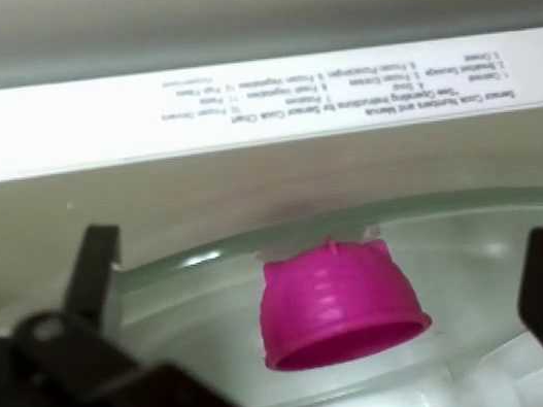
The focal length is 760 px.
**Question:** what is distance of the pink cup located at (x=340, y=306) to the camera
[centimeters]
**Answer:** 24.9 centimeters

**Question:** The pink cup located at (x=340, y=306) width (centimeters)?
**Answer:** 5.3 centimeters

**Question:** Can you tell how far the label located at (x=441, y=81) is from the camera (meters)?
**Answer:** 0.253 meters

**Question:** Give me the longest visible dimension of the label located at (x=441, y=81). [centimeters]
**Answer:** 11.9 centimeters

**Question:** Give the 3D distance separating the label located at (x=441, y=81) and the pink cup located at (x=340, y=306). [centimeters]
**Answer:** 8.2 centimeters

